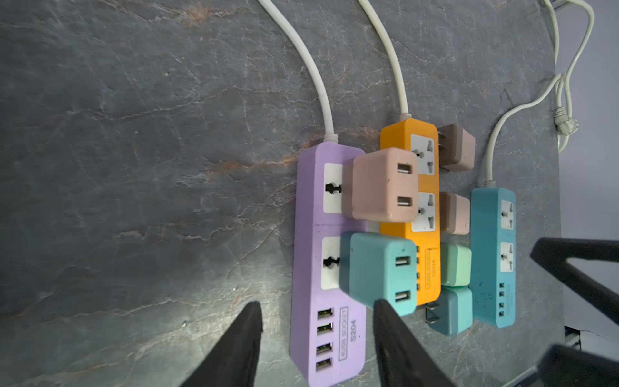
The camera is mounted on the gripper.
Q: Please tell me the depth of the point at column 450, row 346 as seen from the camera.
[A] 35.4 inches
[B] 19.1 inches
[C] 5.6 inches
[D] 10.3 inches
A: D
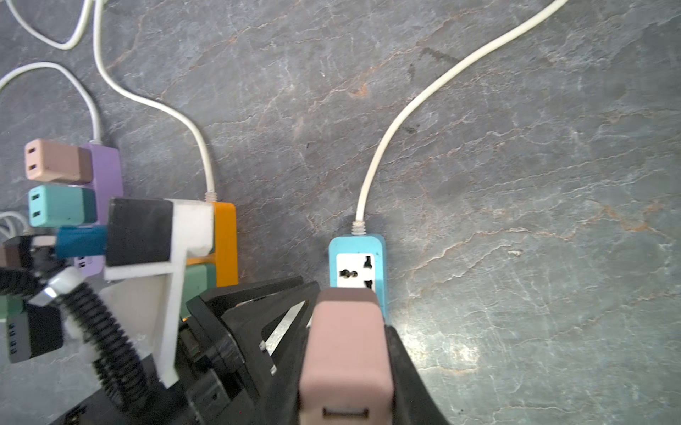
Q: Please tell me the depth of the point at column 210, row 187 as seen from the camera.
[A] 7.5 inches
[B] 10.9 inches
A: B
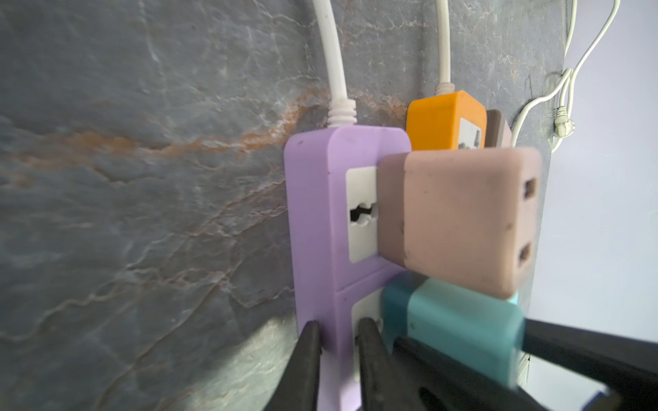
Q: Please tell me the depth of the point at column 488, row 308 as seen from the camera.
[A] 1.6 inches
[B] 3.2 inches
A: B
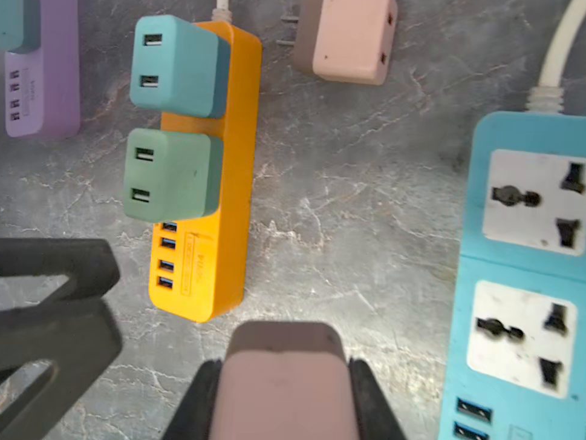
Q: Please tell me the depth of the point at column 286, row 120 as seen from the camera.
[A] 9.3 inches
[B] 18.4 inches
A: A
